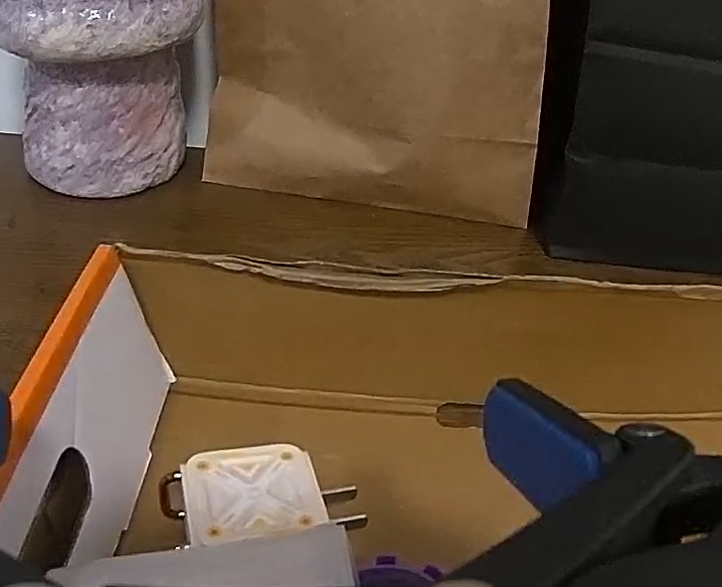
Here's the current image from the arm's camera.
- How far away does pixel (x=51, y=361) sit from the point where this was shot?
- about 208 millimetres
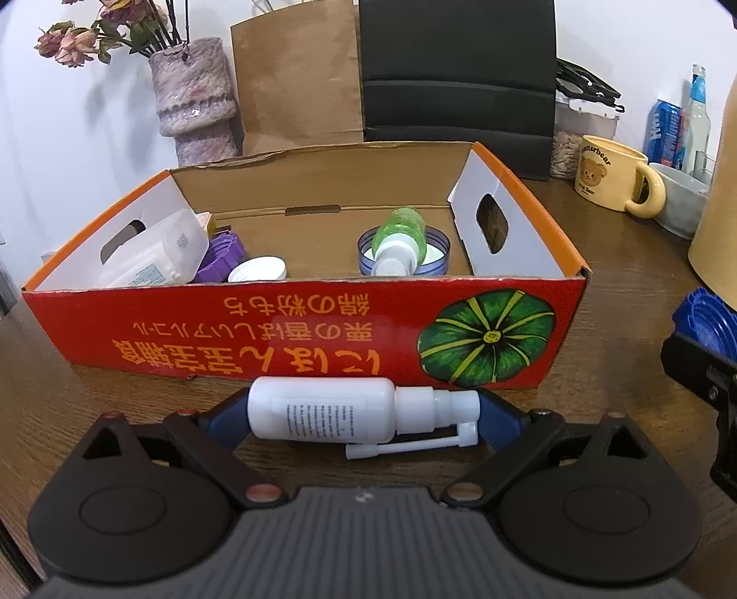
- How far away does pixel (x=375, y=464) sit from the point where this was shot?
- about 137 millimetres
